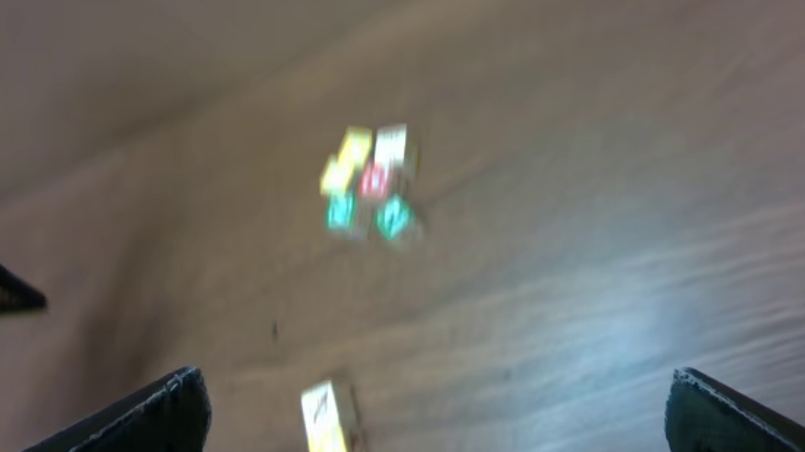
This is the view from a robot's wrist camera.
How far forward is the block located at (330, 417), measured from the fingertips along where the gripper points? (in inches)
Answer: 7.4 in
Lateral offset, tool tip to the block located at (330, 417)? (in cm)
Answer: 8.0 cm left
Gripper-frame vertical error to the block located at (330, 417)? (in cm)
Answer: 21.0 cm down
